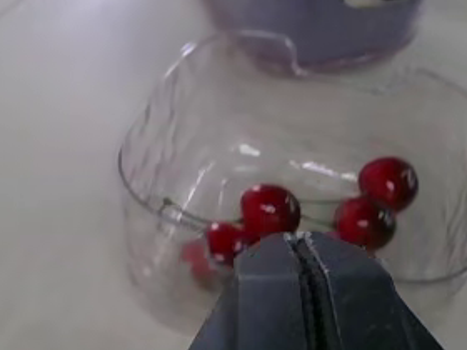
Input: Could you tell me whether the cherry located at (387, 180) would fit into a gap 6 centimetres wide?
Output: Yes
Input: Estimate the camera's range to the bowl located at (309, 142).
Output: 39.5 centimetres
